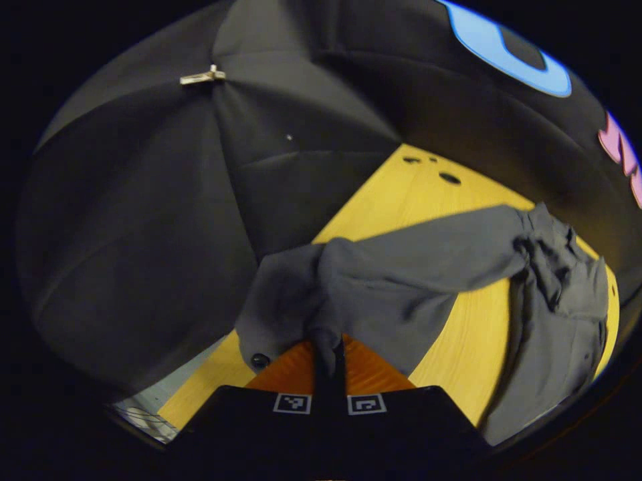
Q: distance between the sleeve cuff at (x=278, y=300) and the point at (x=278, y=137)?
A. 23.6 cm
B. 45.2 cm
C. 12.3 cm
B.
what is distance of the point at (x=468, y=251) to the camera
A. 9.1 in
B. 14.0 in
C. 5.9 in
A.
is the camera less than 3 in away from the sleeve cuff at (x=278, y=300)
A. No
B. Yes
A.
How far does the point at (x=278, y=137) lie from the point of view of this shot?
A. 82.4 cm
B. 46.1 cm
B.
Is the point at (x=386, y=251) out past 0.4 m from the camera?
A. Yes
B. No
B.
